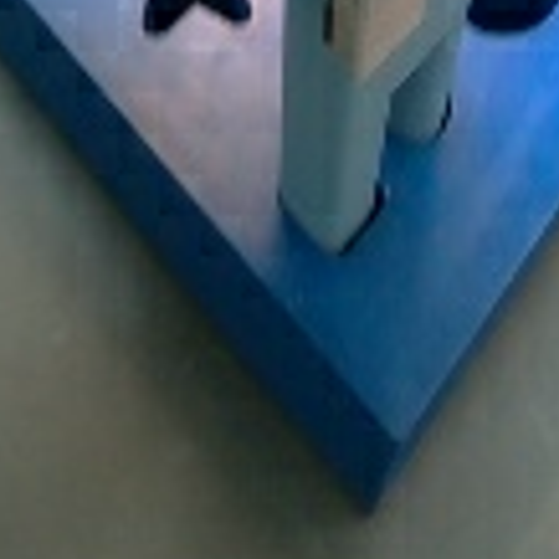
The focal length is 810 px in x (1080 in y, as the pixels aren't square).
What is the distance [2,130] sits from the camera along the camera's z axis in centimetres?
26.6

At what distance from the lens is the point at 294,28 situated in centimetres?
16.2

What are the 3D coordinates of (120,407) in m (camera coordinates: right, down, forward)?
(-0.046, 0.027, 0.236)

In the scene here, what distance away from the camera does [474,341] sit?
0.201 metres

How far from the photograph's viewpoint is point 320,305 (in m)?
0.196

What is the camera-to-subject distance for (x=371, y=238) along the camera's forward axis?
8.01 inches

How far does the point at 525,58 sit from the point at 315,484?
0.356 ft

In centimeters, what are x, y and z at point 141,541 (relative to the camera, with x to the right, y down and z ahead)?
(-3.7, 5.2, 22.4)

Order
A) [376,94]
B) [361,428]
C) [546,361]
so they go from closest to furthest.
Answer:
1. [376,94]
2. [361,428]
3. [546,361]

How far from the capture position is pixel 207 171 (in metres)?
0.207

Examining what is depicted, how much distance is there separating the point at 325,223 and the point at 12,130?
0.418 ft

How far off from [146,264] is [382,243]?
0.274 feet

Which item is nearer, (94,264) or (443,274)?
(443,274)

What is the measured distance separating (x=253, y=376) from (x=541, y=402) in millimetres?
86

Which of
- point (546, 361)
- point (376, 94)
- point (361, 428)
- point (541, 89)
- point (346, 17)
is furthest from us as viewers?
point (546, 361)

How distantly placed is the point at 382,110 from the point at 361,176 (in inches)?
0.63

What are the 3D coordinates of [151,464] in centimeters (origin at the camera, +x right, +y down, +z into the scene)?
(-3.6, 3.8, 23.1)

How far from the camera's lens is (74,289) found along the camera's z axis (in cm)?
24.8

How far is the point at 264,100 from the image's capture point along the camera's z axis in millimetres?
216

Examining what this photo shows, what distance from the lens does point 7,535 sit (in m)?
0.222

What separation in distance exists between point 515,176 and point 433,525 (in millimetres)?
76

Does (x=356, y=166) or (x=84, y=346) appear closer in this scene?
(x=356, y=166)

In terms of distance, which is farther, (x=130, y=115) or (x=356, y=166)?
(x=130, y=115)
